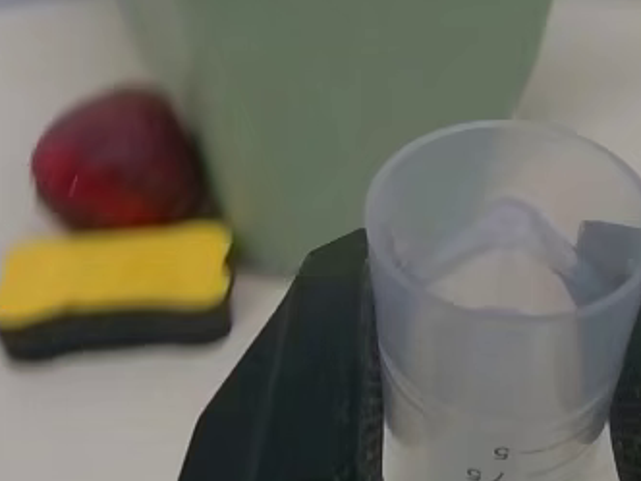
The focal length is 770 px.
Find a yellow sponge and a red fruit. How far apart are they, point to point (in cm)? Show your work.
Yellow sponge: at (112, 284), depth ≈ 23.1 cm
Red fruit: at (116, 153), depth ≈ 24.6 cm
Offset in the image plane ≈ 4.1 cm
Depth offset = 24.6 − 23.1 = 1.5 cm
Total distance = √(offset in the image plane² + depth offset²) = √(4.1² + 1.5²) = 4.4 cm
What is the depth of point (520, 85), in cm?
25.9
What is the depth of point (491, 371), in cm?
7.3
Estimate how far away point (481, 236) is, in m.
0.092
